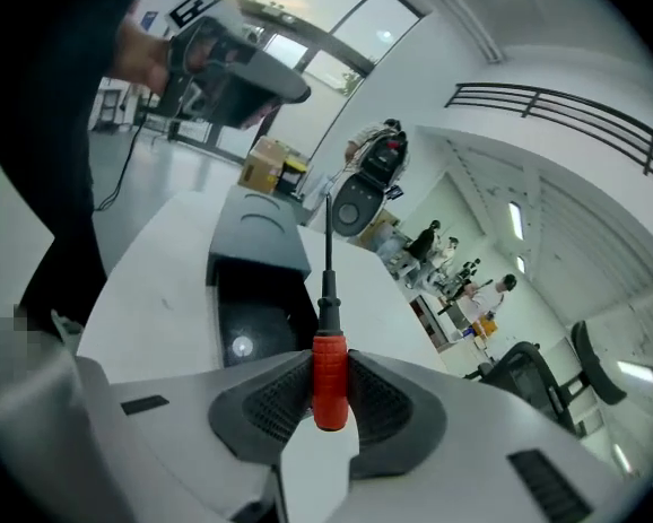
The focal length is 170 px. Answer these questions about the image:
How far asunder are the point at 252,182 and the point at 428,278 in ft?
14.424

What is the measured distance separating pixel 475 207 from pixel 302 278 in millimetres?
5276

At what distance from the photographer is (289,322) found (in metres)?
0.292

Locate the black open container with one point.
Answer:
(254, 311)

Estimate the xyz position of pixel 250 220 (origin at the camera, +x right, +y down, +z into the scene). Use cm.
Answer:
(-14.0, -7.5, 29.5)

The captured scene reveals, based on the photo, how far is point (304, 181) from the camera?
9.508ft

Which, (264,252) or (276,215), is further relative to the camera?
(276,215)

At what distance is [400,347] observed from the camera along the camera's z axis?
383mm

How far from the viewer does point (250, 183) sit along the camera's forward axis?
2.183 metres

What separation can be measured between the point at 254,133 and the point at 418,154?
295.3 cm

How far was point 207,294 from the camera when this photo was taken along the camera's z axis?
238 mm

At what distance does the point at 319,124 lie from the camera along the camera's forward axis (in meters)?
2.406

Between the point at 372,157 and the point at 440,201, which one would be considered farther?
the point at 440,201

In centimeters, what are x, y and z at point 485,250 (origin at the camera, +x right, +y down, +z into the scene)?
(510.1, -38.7, 426.2)

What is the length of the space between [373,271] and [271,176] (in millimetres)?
2156

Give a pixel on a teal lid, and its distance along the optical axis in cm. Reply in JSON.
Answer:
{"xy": [259, 232], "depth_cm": 28.6}

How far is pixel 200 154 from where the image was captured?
7.644ft

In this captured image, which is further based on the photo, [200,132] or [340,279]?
[200,132]

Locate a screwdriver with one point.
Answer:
(329, 350)

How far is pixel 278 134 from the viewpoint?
245.6 cm
